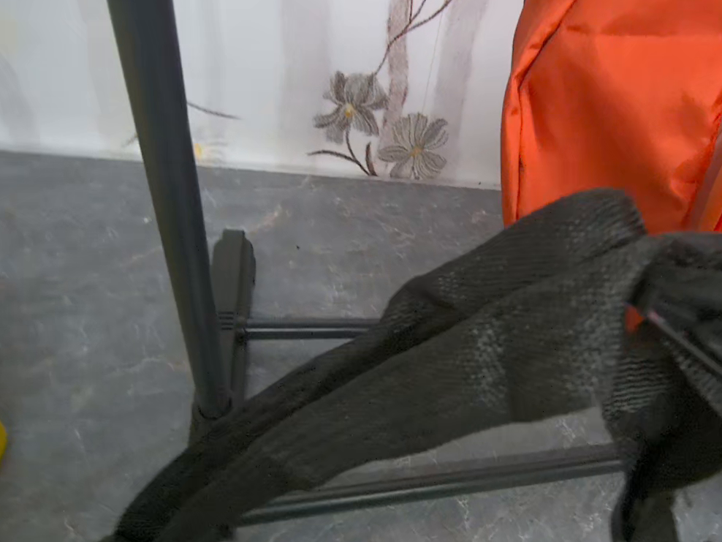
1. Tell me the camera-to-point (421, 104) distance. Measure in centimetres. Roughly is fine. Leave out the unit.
70
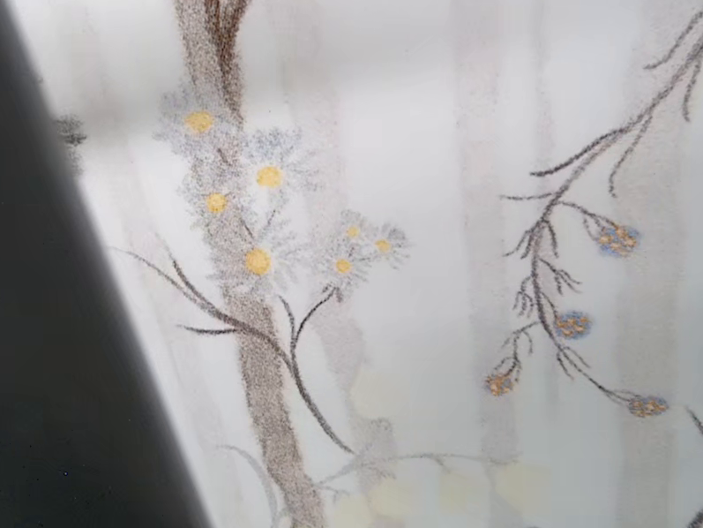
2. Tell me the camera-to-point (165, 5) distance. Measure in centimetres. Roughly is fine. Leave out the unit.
33
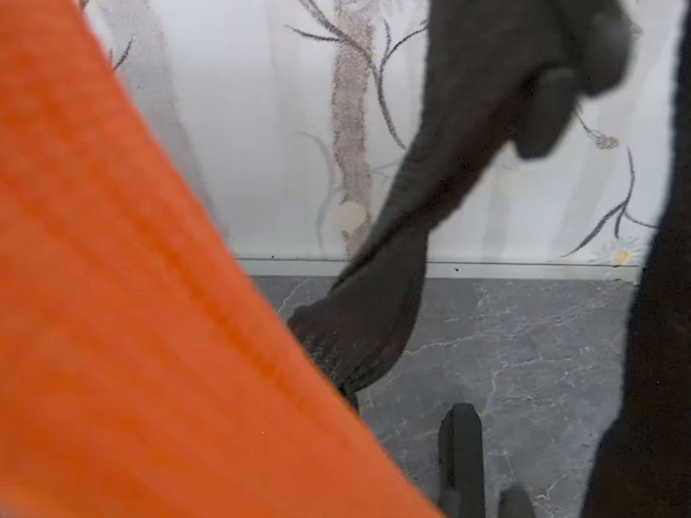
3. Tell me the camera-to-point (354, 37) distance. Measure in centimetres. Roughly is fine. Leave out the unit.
50
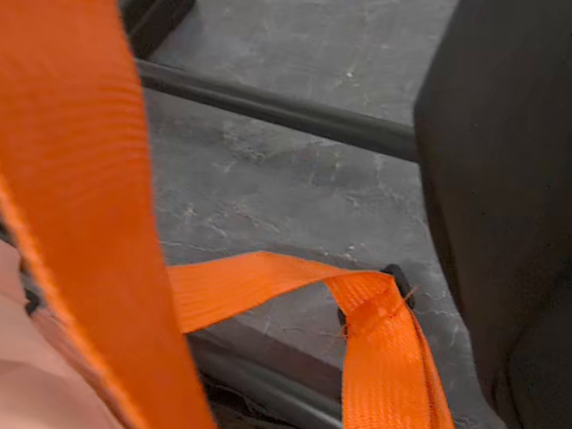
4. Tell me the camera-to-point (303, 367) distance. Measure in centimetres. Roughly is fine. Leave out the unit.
30
